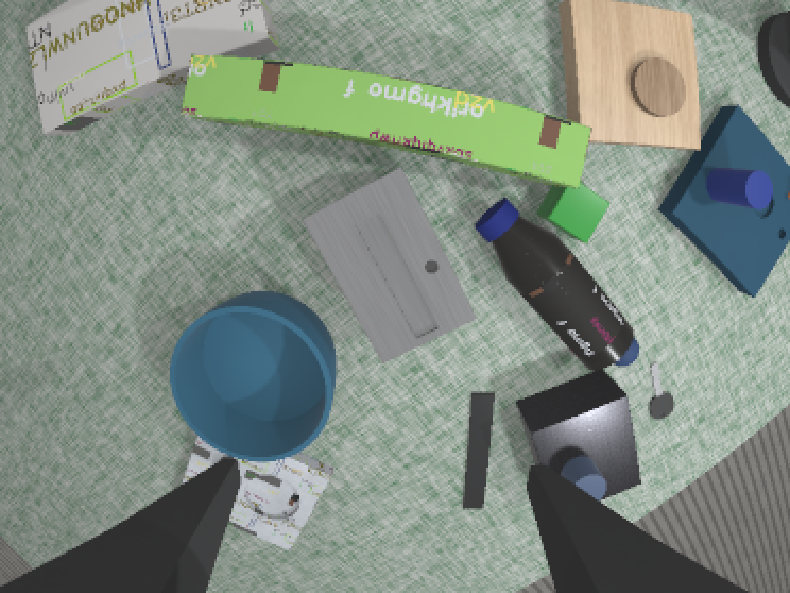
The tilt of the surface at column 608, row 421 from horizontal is 0°.
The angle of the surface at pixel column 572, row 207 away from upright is 89°.
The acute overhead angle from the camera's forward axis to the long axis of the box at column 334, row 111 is 79°.
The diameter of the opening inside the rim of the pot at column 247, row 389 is 4 inches.
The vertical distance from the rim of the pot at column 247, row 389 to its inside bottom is 2 inches.
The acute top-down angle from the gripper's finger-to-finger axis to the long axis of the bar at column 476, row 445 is 88°.
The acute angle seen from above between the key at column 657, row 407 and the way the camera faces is 23°.
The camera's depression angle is 76°.
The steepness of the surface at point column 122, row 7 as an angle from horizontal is 0°.
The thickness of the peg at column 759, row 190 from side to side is 1 inch.
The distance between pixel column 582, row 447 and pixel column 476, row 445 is 4 inches.
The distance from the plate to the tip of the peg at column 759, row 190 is 2 inches.
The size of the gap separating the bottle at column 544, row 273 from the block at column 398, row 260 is 1 inch.
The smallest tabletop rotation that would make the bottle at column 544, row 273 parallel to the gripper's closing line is 43°.
